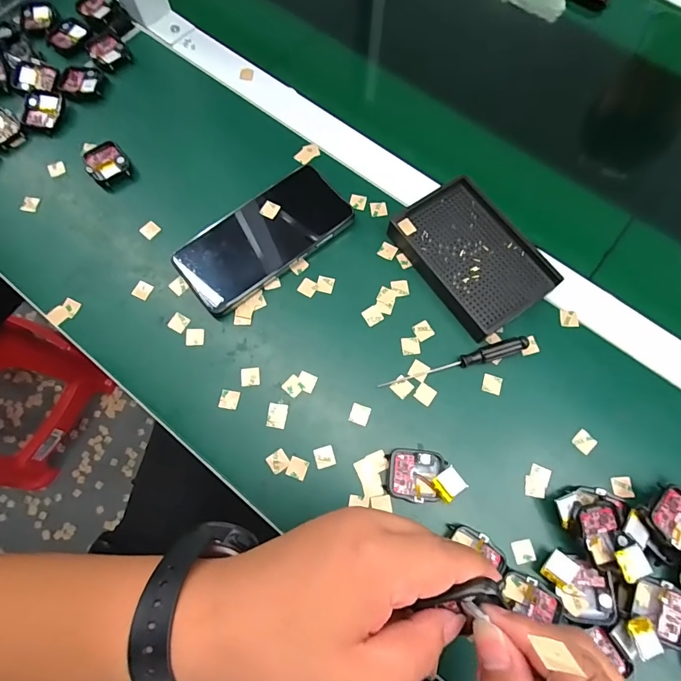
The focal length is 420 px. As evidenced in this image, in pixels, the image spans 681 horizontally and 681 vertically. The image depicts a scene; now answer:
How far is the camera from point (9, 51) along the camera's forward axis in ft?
1.504

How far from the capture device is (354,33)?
77.8cm

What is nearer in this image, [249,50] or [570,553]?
[570,553]

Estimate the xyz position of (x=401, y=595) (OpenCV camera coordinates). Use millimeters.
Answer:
(26, 109, 177)

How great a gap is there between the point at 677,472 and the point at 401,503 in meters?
0.225

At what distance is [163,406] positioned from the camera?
348 mm

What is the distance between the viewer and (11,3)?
482mm

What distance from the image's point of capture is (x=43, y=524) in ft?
3.198

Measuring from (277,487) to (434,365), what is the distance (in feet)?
0.542

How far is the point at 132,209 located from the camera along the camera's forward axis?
1.356 ft

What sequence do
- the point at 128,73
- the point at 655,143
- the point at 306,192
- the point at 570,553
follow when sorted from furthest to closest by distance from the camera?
1. the point at 655,143
2. the point at 128,73
3. the point at 306,192
4. the point at 570,553

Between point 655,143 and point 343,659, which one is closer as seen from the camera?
point 343,659

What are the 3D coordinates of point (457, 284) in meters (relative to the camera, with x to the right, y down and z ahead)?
(0.104, -0.050, 0.370)

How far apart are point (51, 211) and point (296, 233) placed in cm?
25.0

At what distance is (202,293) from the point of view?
373mm

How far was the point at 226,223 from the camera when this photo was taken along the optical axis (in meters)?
0.394

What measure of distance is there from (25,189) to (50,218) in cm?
4.0

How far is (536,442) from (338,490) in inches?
6.62

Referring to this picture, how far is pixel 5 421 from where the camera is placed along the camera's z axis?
105.0 centimetres

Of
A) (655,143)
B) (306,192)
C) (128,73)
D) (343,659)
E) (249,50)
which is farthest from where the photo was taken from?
(655,143)

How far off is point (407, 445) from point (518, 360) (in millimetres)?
124

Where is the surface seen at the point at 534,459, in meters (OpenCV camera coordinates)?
(0.158, 0.097, 0.338)

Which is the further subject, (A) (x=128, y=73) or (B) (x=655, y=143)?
(B) (x=655, y=143)
